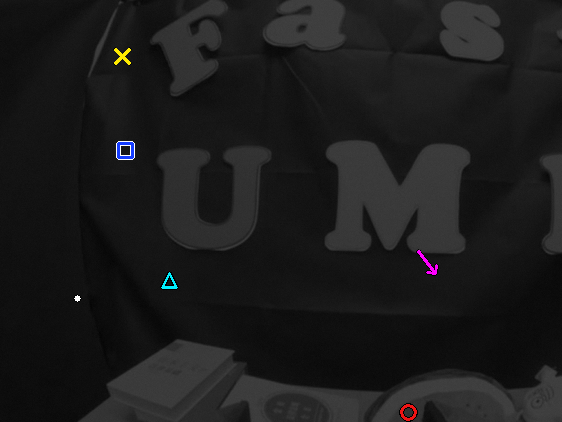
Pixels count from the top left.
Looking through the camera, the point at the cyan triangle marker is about 38 inches away.
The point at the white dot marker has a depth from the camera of 38 inches.
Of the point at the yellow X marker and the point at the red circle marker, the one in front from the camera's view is the point at the red circle marker.
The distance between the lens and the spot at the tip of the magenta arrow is 31 inches.
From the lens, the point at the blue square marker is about 41 inches away.
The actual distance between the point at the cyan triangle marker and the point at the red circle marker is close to 29 inches.
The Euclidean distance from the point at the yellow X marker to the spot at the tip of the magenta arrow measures 51 inches.
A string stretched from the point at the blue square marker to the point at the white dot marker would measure 21 inches.
